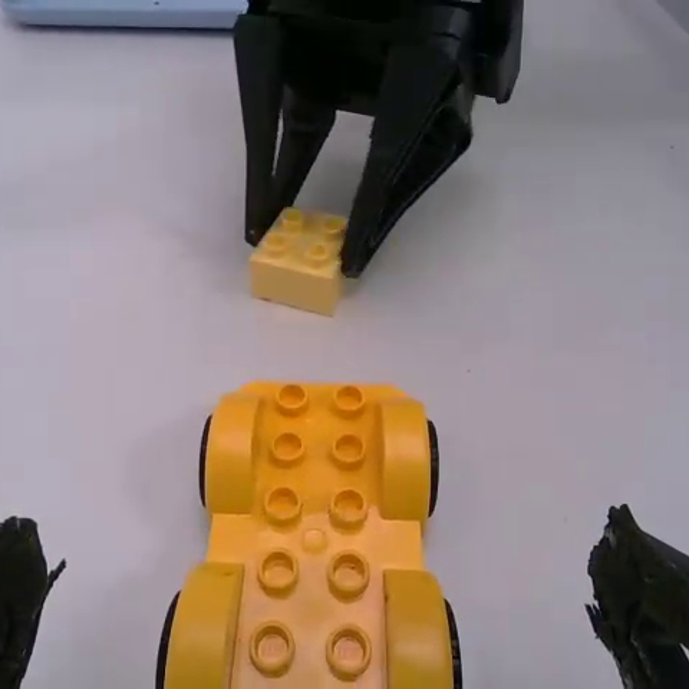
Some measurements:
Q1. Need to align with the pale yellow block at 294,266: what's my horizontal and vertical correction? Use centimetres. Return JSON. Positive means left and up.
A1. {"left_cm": 0.7, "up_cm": 1.1}

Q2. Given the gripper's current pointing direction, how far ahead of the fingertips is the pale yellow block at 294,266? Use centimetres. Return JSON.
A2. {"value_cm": 12.3}

